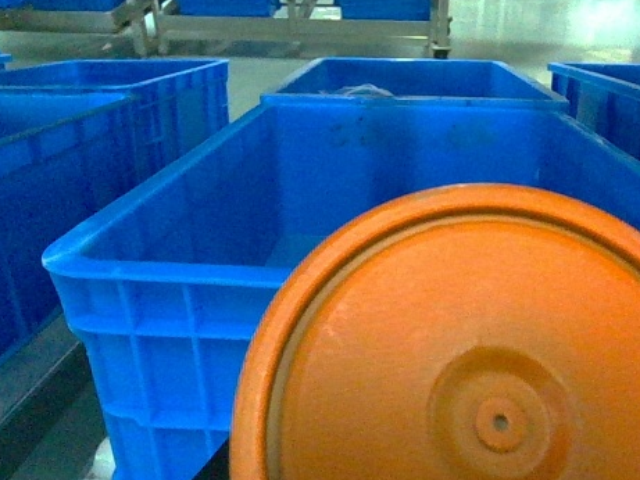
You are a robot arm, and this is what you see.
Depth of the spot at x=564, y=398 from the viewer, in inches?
Its depth is about 3.1 inches.
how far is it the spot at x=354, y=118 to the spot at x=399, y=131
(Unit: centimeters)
Approximately 5.1 centimeters.
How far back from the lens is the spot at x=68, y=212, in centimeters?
Depth: 54.4 centimeters.
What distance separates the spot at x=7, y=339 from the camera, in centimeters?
Looks like 45.7 centimeters.
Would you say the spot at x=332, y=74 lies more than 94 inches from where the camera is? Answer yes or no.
No
